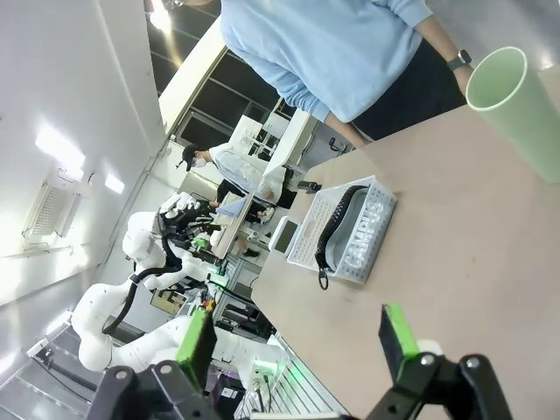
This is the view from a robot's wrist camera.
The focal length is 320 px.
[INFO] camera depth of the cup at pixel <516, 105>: 0.22 meters
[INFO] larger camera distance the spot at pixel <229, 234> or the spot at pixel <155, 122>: The spot at pixel <155, 122>
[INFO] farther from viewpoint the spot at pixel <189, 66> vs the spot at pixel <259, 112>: The spot at pixel <259, 112>
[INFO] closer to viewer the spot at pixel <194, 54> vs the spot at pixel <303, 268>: The spot at pixel <303, 268>
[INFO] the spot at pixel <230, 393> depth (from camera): 2.03 meters
